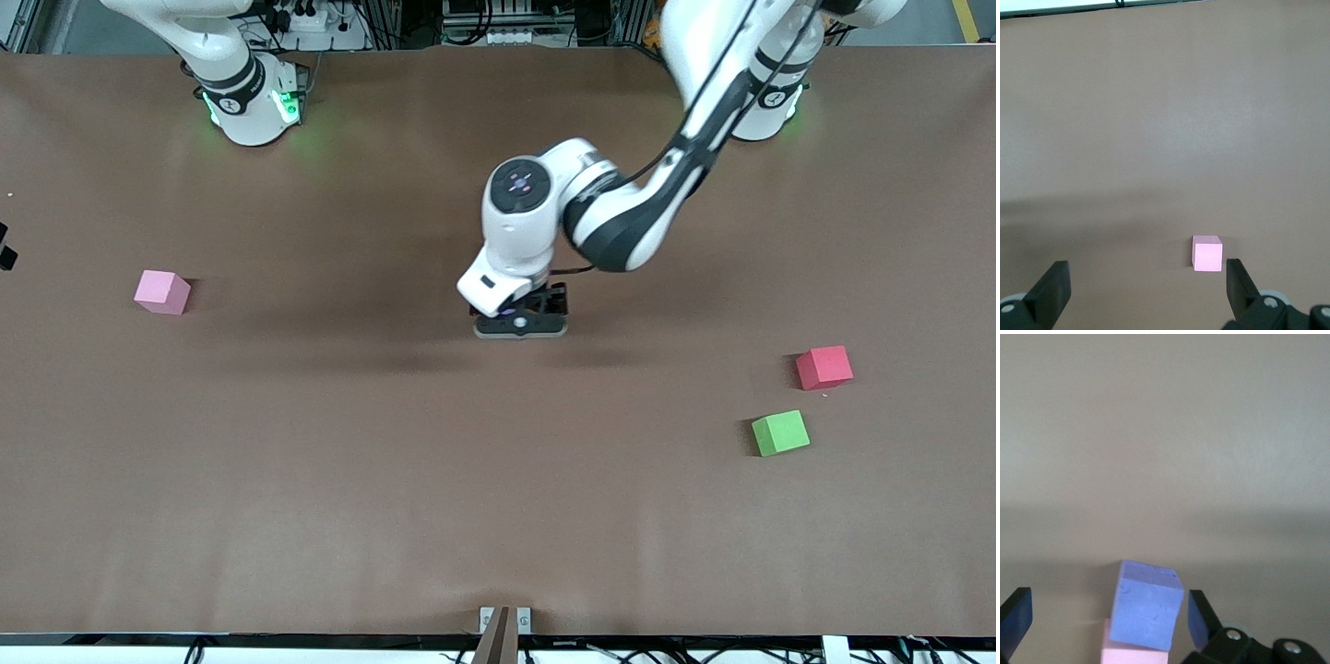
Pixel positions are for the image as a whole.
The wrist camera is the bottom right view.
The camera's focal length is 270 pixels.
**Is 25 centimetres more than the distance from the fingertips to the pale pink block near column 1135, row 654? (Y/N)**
Y

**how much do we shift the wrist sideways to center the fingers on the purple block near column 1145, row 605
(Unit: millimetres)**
26 millimetres right, approximately.

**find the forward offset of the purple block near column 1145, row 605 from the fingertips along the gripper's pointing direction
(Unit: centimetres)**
The purple block near column 1145, row 605 is 7 centimetres ahead.

